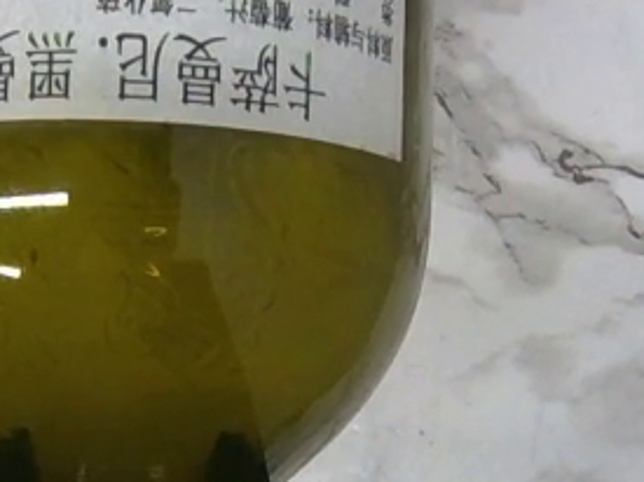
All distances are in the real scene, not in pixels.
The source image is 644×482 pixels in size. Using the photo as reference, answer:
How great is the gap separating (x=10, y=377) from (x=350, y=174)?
0.123 feet

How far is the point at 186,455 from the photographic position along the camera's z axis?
89mm

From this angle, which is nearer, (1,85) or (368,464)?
(1,85)

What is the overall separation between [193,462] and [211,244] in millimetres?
23

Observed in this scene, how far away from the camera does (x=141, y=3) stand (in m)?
0.081

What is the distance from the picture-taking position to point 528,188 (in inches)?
8.74

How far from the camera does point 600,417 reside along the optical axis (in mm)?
224

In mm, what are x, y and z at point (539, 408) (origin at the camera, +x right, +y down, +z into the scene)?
(51, 40, 222)

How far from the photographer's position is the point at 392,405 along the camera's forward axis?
8.58 inches

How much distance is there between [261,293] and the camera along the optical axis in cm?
8.6

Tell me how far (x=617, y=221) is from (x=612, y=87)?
0.030m

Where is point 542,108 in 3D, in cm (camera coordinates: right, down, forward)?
(4.8, -2.9, 22.2)

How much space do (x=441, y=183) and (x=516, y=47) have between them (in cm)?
3.4

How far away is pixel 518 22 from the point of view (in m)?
0.222

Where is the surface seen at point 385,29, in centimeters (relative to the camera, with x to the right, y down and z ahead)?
(0.6, -2.0, 9.5)

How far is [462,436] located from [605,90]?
0.084 m

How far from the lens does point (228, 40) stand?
3.28 inches

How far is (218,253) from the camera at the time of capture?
8.4 centimetres

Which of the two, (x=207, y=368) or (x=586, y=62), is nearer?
(x=207, y=368)

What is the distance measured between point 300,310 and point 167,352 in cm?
1.4
